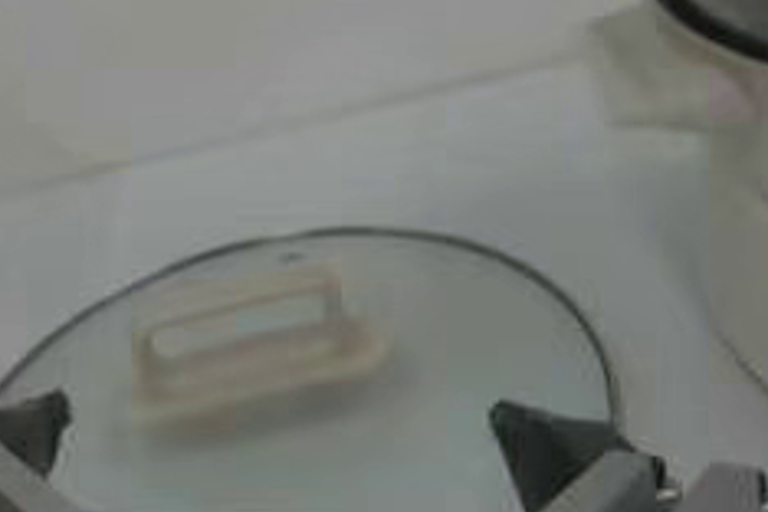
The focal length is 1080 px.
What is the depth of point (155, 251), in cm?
59.4
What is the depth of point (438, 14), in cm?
66.5
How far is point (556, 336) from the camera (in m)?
0.449
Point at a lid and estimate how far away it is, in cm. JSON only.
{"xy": [283, 379], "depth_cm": 41.6}
